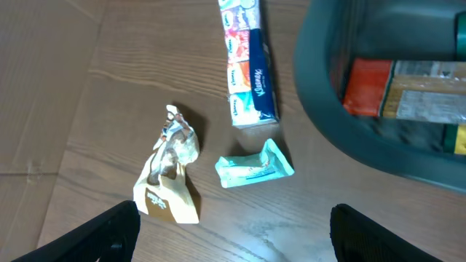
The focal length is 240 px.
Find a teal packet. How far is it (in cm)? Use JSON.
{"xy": [242, 170], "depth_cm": 37.9}
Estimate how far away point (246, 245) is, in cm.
41.2
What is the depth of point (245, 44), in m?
0.40
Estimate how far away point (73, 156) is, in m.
0.56
